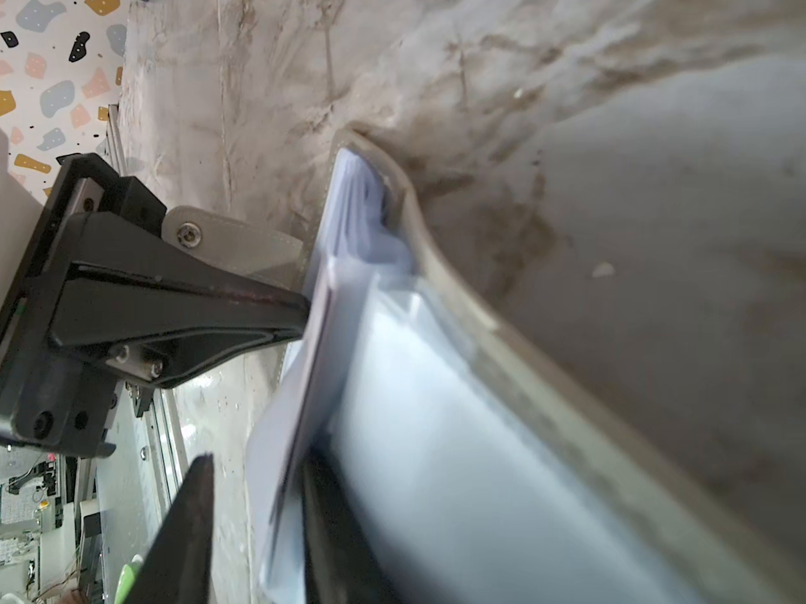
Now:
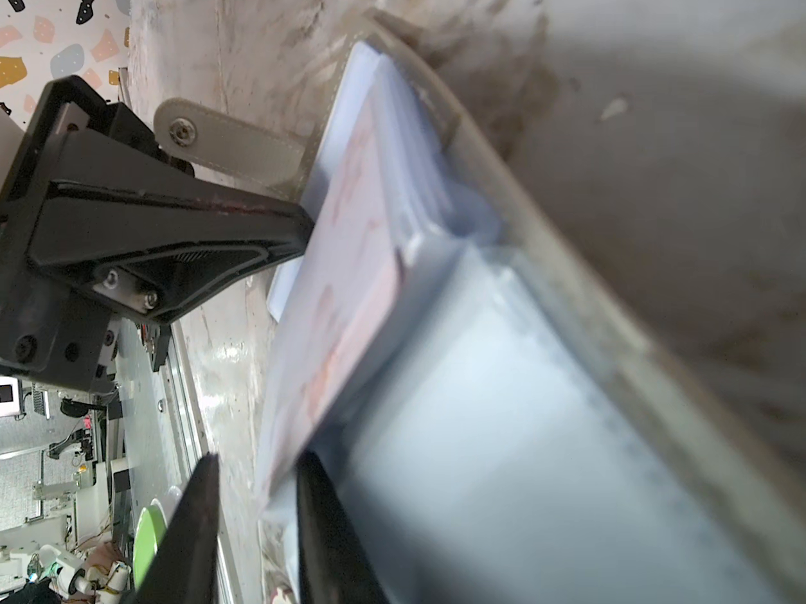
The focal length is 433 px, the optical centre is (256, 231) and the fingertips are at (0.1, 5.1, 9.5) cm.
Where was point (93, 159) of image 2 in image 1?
[113, 244]
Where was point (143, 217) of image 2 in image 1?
[160, 302]
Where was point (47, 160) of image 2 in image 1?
[67, 238]
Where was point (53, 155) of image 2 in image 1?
[73, 235]
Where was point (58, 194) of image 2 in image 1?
[79, 275]
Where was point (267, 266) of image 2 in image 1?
[269, 345]
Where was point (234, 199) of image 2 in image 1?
[245, 288]
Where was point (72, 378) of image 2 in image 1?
[80, 445]
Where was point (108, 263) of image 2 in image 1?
[124, 342]
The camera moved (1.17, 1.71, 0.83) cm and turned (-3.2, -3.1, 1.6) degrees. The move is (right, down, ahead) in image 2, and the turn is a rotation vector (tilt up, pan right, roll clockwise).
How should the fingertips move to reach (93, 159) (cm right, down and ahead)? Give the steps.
In image 1: (113, 244)
Lens distortion: small, but non-square pixels can throw off triangulation
Depth ≈ 13.4 cm
Right of the camera = (x − centre x) × depth / focal length = (93 − 256) × 13.4 / 433 = -5.0 cm
Down from the camera = (y − centre y) × depth / focal length = (159 − 231) × 13.4 / 433 = -2.2 cm
From the fingertips = (right, down, depth) − fingertips = (-5.0, -2.2, 13.4) − (0.1, 5.1, 9.5) = (-5.1, -7.3, 3.9) cm
If I closed now, would that point be between the fingertips? no
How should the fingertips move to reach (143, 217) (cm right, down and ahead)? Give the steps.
In image 1: (160, 302)
Lens distortion: small, but non-square pixels can throw off triangulation
Depth ≈ 12.6 cm
Right of the camera = (x − centre x) × depth / focal length = (143 − 256) × 12.6 / 433 = -3.3 cm
Down from the camera = (y − centre y) × depth / focal length = (217 − 231) × 12.6 / 433 = -0.4 cm
From the fingertips = (right, down, depth) − fingertips = (-3.3, -0.4, 12.6) − (0.1, 5.1, 9.5) = (-3.4, -5.5, 3.1) cm
If I closed now, would that point be between the fingertips? no
